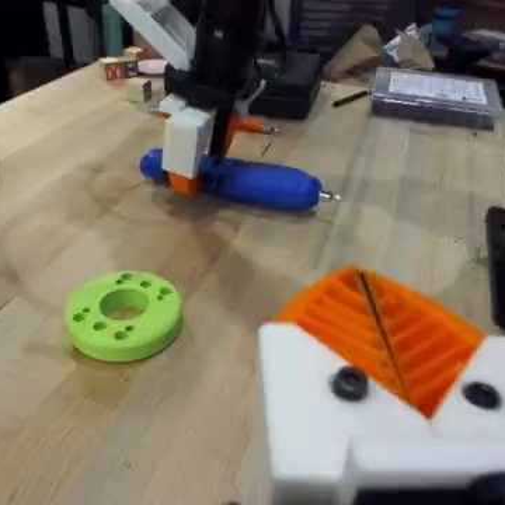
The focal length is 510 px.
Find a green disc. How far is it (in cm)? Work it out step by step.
Position in the image: (124, 309)
Opposite edges: (65, 316), (180, 316)
Size in the image = 180 - 65 = 115 px
Real size: about 8.5 cm
Depth = focal length * real size / size in the image = 510 * 8.5 / 115 = 37.7 cm
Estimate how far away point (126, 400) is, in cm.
34.4
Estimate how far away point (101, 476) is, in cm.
30.0
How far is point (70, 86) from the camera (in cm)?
86.7
